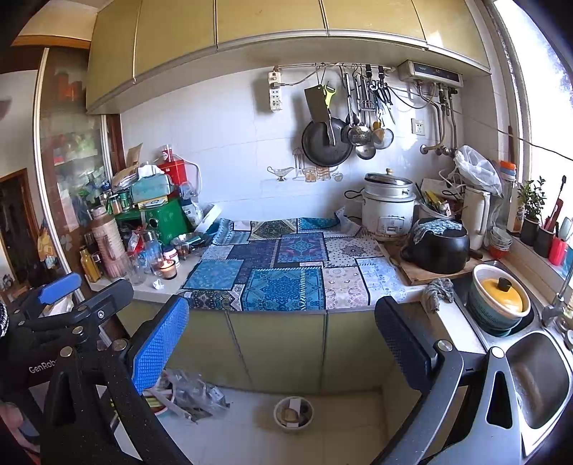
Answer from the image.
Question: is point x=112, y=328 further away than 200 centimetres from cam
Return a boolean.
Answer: False

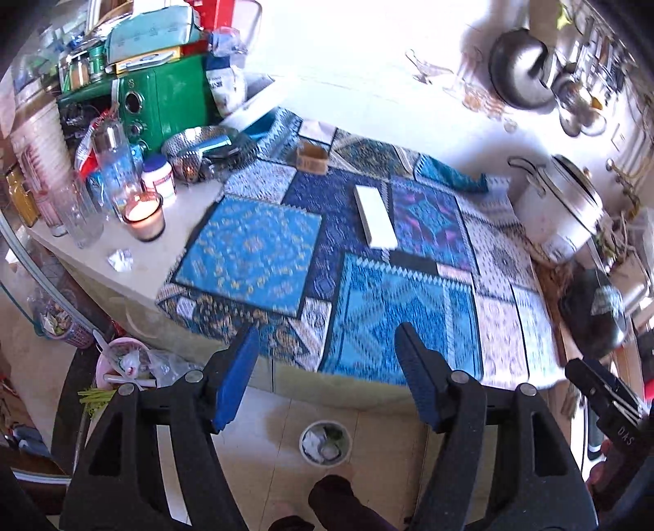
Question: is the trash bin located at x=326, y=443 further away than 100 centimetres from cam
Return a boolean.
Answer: False

